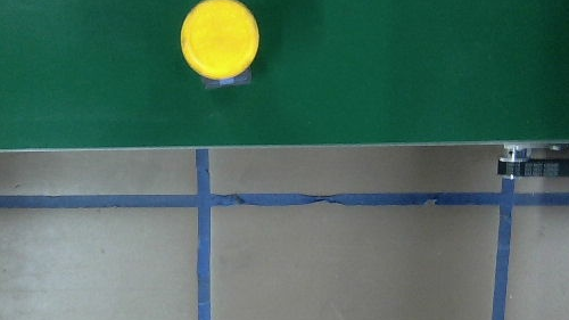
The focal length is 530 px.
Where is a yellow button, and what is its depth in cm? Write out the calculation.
Pixel: (219, 34)
Edges: (180, 42), (260, 42)
Size in pixels = 260 - 180 = 80 px
Actual size ≈ 4.5 cm
Depth = focal length * actual size / size in pixels = 530 * 4.5 / 80 = 29.8 cm
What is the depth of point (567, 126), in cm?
33.5
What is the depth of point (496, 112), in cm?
33.5
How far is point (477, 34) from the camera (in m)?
0.330
